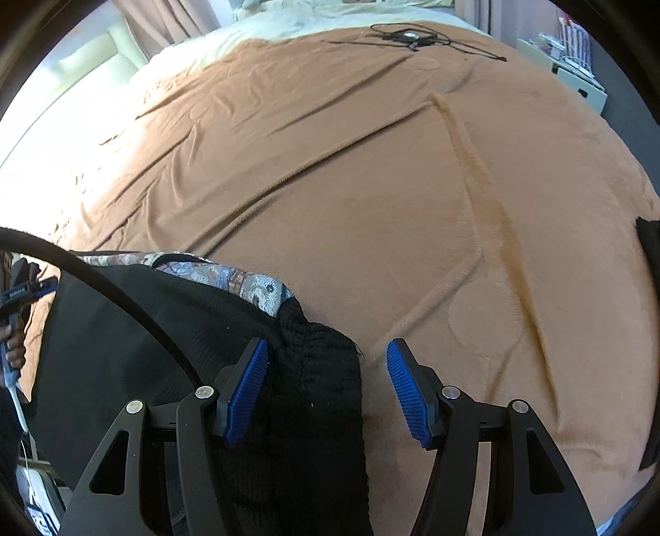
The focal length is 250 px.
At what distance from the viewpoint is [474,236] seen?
0.555 feet

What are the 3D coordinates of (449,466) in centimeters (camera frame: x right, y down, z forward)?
(2.9, 4.5, 4.3)

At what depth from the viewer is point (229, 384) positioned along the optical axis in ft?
0.250

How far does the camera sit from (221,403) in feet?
0.220

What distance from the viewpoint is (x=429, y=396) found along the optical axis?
0.071m

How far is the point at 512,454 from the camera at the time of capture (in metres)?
0.043

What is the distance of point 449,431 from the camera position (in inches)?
2.17

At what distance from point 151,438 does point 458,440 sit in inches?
3.46

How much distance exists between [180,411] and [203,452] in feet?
0.061

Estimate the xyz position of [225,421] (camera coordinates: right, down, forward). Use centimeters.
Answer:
(-3.0, 4.2, 6.2)

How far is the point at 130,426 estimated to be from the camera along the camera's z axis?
0.049 m

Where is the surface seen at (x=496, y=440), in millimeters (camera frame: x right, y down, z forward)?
(54, 52, 57)

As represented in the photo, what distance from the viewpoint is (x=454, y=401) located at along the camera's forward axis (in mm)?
67

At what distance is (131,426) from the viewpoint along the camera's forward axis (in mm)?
49

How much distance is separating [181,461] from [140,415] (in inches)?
1.01

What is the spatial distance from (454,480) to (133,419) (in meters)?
0.088
